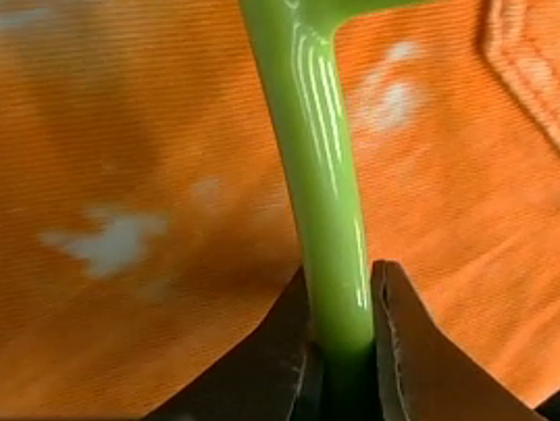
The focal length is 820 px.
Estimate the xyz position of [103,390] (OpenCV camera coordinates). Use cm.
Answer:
(-3.0, 3.1, 14.4)

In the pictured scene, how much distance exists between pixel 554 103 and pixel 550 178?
0.017 metres

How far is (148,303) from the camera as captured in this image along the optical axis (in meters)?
0.134

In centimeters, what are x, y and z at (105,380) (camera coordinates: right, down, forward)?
(-3.0, 2.9, 14.3)

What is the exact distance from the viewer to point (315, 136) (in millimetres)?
89

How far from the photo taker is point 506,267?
163 millimetres

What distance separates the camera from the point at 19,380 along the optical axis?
139mm

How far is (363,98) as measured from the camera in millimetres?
125

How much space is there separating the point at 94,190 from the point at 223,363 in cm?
3.6

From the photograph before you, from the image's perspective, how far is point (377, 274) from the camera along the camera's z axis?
13.3cm

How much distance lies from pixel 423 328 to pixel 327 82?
38 mm

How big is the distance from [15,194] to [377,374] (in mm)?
57

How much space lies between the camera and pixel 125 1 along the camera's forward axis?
10.8cm

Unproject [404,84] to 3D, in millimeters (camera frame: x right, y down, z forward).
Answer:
(20, -20, 128)

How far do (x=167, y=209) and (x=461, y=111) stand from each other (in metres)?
0.052

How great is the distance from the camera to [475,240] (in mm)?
155

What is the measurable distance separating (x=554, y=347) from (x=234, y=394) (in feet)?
0.369

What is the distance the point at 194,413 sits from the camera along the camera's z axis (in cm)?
8.2
